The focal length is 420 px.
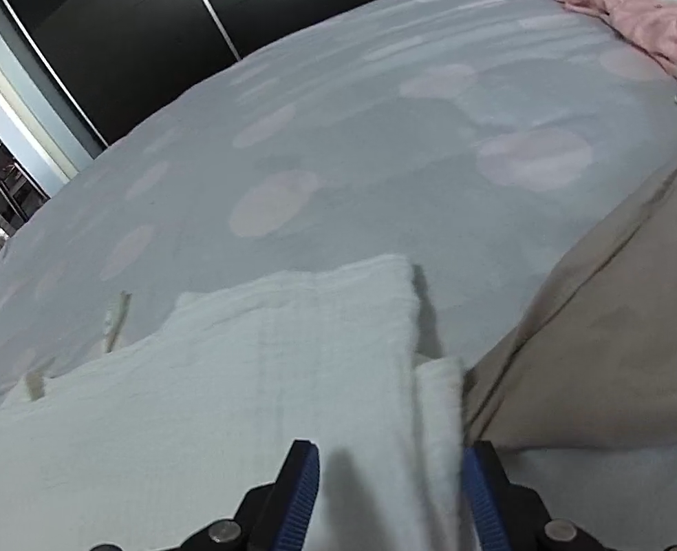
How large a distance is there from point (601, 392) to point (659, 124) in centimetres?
21.3

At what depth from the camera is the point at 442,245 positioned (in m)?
0.223

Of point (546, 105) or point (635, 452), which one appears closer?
point (635, 452)

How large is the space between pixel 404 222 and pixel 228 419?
146 millimetres

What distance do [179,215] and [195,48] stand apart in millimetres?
1474

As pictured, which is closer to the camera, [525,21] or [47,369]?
[47,369]

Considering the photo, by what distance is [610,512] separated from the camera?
4.27 inches

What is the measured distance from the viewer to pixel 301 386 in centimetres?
18.3

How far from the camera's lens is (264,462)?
16.4cm

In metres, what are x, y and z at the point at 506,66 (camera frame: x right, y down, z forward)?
(0.144, -0.197, 0.333)

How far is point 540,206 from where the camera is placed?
0.698 ft

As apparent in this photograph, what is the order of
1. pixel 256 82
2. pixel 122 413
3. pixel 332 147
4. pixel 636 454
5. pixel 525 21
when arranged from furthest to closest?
pixel 256 82 → pixel 525 21 → pixel 332 147 → pixel 122 413 → pixel 636 454

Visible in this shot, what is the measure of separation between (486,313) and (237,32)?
66.72 inches

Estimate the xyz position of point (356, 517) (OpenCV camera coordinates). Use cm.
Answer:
(0.4, 8.4, 13.2)

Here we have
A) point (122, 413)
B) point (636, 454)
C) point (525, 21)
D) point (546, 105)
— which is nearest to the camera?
point (636, 454)

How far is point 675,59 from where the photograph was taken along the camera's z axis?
0.780 feet

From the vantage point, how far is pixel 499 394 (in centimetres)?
14.9

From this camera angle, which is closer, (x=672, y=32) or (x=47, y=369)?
(x=672, y=32)

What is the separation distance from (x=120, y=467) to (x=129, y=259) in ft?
0.764

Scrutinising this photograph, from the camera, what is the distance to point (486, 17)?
1.444 ft

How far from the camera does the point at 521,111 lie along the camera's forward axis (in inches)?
10.91

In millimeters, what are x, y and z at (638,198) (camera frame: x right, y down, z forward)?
(152, -46, 177)

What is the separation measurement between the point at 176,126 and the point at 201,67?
45.24 inches
